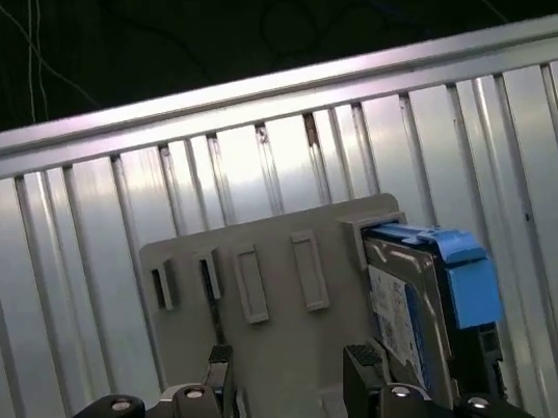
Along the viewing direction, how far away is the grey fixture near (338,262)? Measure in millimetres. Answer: 323 mm
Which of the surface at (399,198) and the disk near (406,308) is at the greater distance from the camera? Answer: the surface at (399,198)
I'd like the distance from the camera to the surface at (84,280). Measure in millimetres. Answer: 324 mm
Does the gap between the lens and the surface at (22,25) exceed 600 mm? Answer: yes
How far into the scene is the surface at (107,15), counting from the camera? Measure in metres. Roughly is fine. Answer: 1.13 m
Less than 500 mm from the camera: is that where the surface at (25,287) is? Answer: yes
